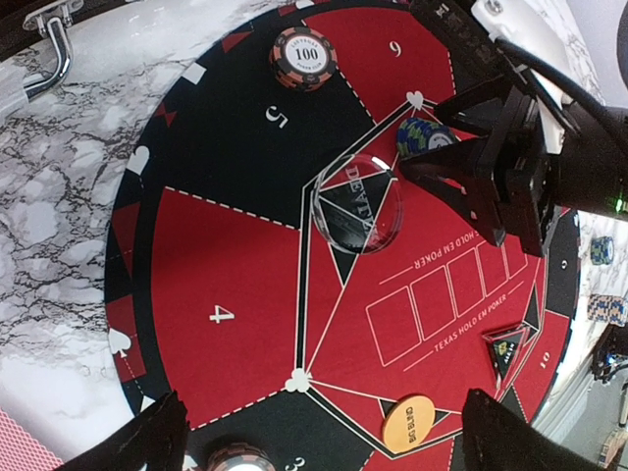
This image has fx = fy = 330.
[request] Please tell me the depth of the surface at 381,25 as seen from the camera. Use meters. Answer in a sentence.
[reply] Along the camera's viewing axis, the surface at 381,25 is 0.213 meters out.
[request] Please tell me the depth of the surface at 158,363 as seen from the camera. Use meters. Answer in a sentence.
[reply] Along the camera's viewing axis, the surface at 158,363 is 0.154 meters out.
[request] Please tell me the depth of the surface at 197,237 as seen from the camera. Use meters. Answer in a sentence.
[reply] Along the camera's viewing axis, the surface at 197,237 is 0.164 meters out.
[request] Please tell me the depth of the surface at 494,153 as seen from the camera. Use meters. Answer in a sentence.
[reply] Along the camera's viewing axis, the surface at 494,153 is 0.133 meters out.
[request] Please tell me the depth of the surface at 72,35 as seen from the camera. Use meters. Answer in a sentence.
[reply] Along the camera's viewing axis, the surface at 72,35 is 0.131 meters out.
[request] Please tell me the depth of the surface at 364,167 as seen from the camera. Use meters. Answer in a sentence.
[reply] Along the camera's viewing axis, the surface at 364,167 is 0.200 meters out.
